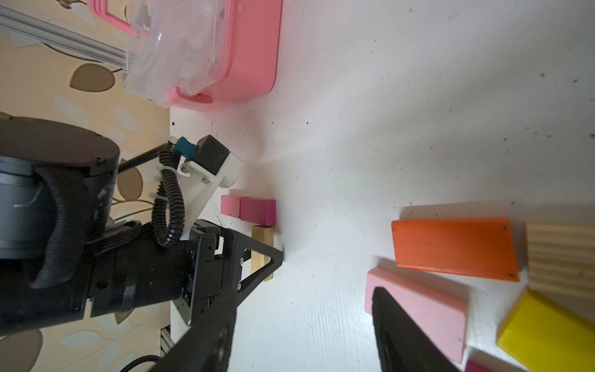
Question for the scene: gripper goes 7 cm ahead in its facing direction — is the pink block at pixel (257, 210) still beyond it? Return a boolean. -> true
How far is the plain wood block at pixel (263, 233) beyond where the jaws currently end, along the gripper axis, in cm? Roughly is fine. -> 14 cm
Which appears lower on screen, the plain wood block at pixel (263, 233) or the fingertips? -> the fingertips
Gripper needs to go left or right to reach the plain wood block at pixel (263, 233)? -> left
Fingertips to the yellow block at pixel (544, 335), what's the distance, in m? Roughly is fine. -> 0.11 m
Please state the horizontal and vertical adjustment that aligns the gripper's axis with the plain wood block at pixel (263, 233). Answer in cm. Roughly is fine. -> 5 cm left, 7 cm down
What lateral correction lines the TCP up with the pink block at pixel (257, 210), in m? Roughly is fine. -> 0.06 m left
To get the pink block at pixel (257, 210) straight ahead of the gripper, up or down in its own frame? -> down
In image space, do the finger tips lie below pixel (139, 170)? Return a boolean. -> true
